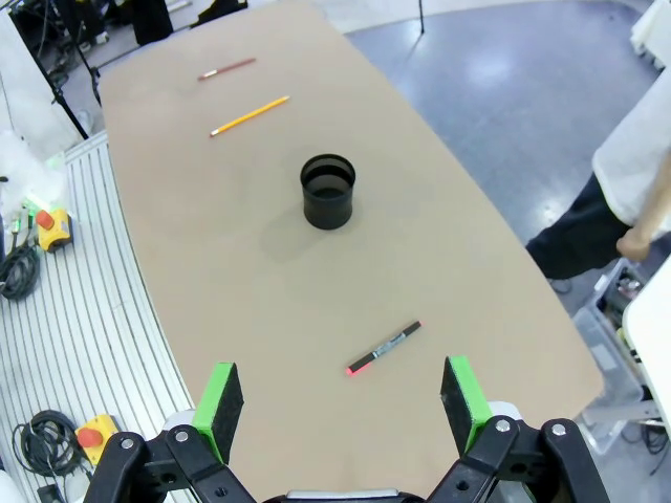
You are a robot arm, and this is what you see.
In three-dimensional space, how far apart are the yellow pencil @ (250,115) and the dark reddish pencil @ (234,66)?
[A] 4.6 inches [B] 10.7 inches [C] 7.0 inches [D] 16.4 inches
[C] 7.0 inches
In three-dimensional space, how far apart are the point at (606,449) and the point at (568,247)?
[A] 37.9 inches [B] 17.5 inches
[A] 37.9 inches
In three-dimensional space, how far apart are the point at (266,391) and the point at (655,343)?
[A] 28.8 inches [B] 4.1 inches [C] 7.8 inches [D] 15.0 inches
[A] 28.8 inches
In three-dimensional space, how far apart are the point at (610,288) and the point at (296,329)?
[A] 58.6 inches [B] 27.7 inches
[A] 58.6 inches
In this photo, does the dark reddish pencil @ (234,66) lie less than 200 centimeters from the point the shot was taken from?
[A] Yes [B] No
[A] Yes
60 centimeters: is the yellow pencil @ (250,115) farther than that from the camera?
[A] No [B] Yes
[B] Yes
